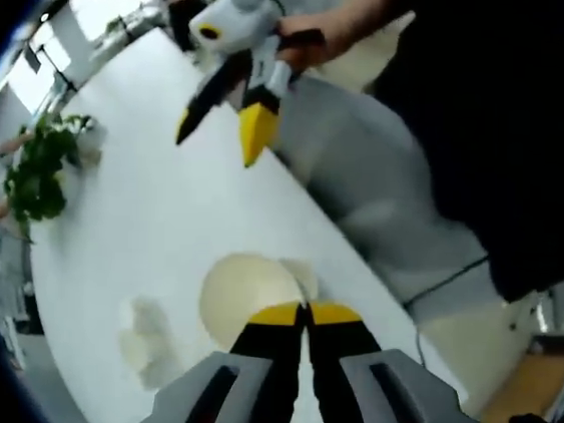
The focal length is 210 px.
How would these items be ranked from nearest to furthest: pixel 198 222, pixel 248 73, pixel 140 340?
pixel 248 73 < pixel 140 340 < pixel 198 222

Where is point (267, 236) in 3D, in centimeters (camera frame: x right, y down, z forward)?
(-2.3, 4.0, 34.8)

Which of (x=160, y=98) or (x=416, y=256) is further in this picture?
(x=160, y=98)

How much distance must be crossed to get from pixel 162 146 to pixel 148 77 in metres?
0.46

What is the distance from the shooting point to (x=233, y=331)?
116mm

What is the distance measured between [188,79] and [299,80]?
0.45 meters

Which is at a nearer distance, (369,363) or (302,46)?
(369,363)

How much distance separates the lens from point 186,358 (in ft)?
0.95

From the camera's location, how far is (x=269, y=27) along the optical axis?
0.15 m

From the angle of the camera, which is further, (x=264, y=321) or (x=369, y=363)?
(x=264, y=321)

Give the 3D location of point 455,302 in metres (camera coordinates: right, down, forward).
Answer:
(0.251, 0.135, 0.214)

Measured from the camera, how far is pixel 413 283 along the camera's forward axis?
0.28 meters

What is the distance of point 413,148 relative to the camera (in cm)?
22.5

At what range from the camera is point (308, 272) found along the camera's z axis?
0.24 meters

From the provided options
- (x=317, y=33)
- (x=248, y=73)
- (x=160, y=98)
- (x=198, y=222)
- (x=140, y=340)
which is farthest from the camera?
(x=160, y=98)

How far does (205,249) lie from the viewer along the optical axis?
13.85 inches

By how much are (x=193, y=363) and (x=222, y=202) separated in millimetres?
304

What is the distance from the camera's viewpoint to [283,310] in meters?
0.11

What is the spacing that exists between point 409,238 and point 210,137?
16.80 inches

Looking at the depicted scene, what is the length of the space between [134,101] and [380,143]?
778mm

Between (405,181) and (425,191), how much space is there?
0.104 feet

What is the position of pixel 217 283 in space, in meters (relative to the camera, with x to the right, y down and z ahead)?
(-0.044, 0.048, 0.134)

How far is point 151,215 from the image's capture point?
0.39 meters
